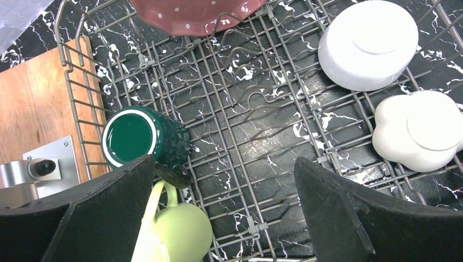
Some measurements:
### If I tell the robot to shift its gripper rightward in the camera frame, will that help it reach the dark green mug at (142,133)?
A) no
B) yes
A

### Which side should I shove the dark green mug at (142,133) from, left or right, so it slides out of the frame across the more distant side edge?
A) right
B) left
B

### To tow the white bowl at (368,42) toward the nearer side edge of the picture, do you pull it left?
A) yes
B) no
B

